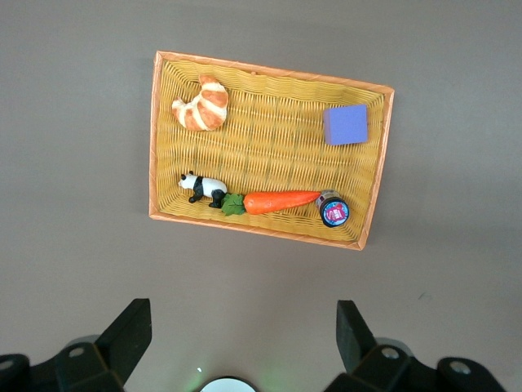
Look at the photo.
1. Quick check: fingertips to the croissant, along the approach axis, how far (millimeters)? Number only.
389
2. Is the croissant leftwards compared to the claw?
yes
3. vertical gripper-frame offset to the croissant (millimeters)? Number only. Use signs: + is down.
-174
